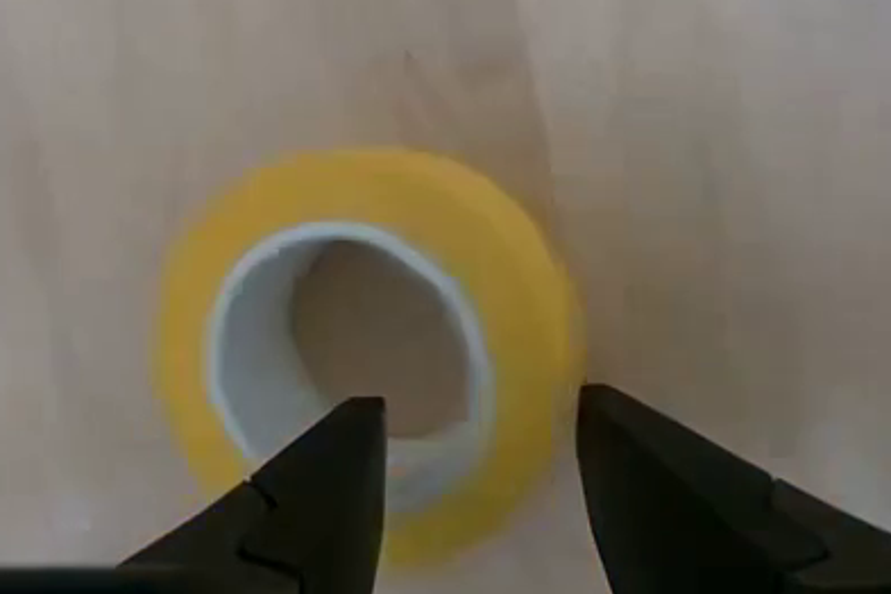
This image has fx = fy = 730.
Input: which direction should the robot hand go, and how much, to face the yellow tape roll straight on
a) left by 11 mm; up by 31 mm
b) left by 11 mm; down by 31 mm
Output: a) left by 11 mm; up by 31 mm
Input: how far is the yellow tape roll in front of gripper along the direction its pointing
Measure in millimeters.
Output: 6 mm.
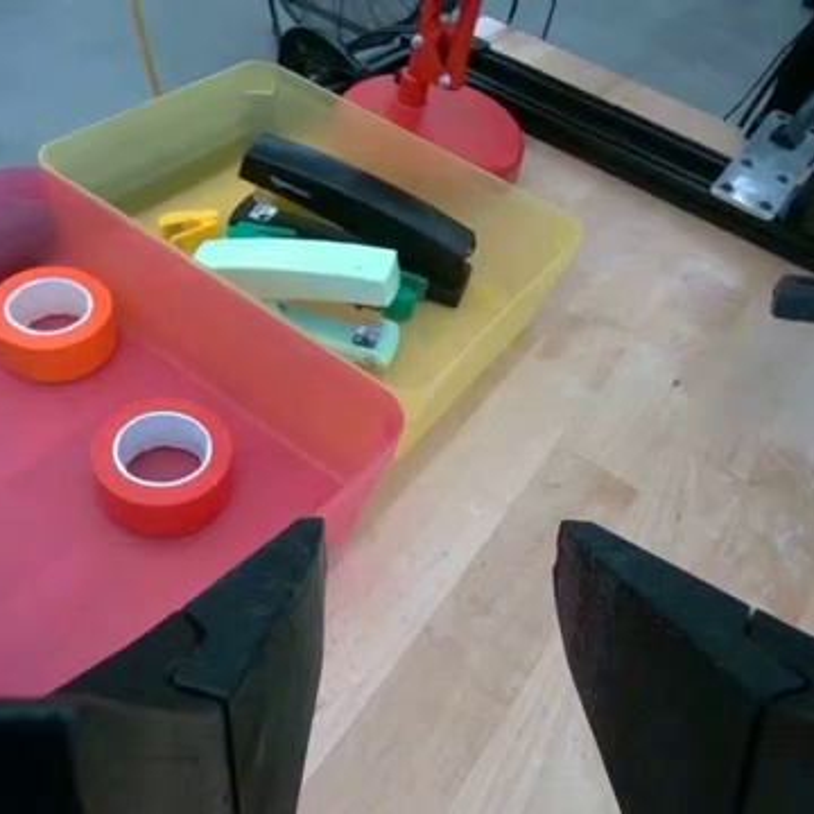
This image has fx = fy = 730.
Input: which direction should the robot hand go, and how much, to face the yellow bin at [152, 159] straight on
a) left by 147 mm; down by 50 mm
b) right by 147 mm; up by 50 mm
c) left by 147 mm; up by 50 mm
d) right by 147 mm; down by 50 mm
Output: c) left by 147 mm; up by 50 mm
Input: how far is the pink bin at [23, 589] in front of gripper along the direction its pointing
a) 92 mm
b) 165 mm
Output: b) 165 mm
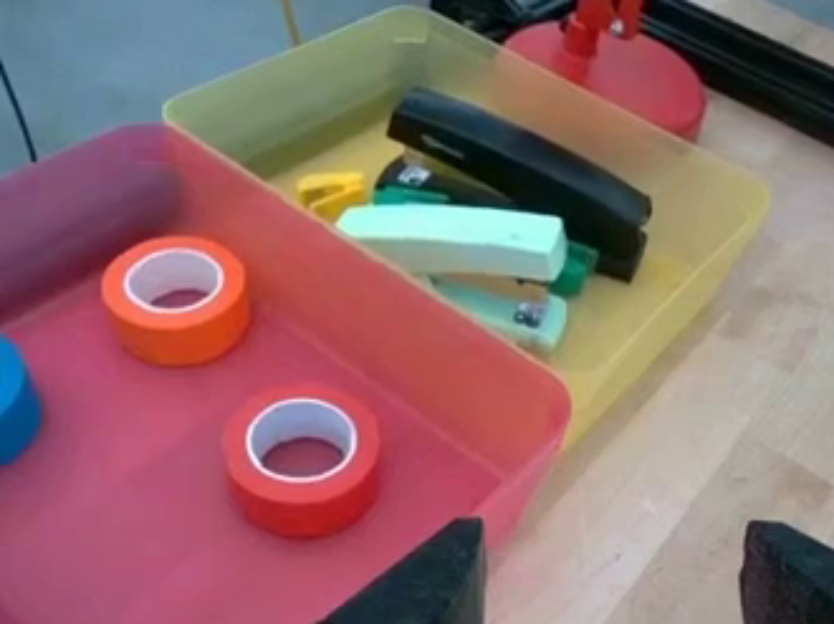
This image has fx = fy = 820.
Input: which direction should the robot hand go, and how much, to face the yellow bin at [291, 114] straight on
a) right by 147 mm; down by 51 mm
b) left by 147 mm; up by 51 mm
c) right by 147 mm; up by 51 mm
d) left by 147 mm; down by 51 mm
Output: b) left by 147 mm; up by 51 mm
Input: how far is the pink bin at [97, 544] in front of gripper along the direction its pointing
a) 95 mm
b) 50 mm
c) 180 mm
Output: c) 180 mm
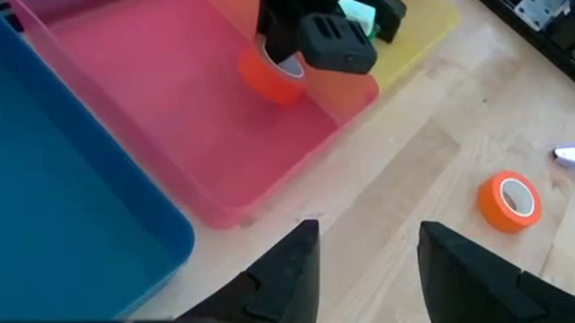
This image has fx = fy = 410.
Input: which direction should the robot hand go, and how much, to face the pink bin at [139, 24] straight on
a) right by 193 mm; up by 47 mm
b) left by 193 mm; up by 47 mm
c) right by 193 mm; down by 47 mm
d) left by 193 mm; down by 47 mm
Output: b) left by 193 mm; up by 47 mm
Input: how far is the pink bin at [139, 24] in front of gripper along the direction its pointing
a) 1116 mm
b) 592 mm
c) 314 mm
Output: c) 314 mm
